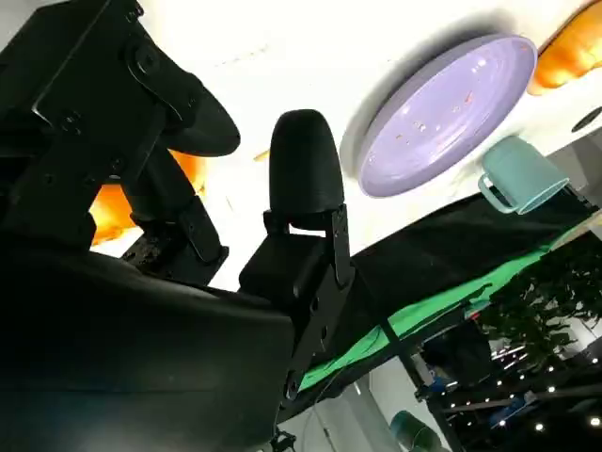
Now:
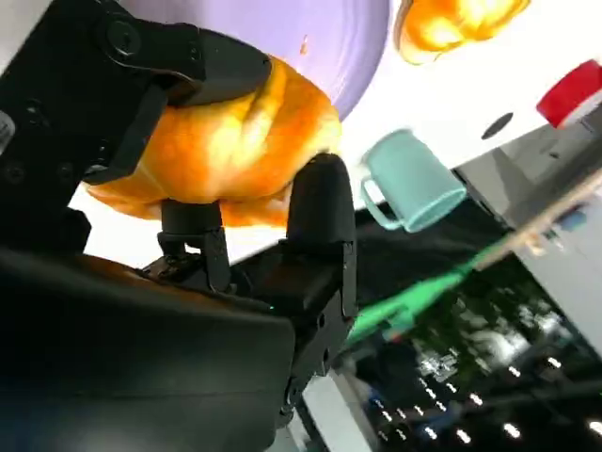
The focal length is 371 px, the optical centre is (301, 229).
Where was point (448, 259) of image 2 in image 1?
[532, 239]
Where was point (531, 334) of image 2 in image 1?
out of view
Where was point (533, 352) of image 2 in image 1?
out of view
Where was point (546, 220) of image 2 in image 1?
out of view
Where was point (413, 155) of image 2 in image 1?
[523, 155]
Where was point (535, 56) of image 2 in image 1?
out of view
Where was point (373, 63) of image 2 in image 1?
[512, 101]
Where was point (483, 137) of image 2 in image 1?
[573, 130]
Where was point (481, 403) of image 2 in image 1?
[557, 393]
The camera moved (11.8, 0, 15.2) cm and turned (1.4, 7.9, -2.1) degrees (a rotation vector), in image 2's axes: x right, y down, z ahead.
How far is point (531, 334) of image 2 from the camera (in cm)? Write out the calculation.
Same point in image 1: out of view, so can't triangulate
Depth by eye ≈ 354.1 cm
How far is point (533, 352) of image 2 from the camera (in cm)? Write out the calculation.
Same point in image 1: out of view, so can't triangulate
Depth by eye ≈ 357.4 cm
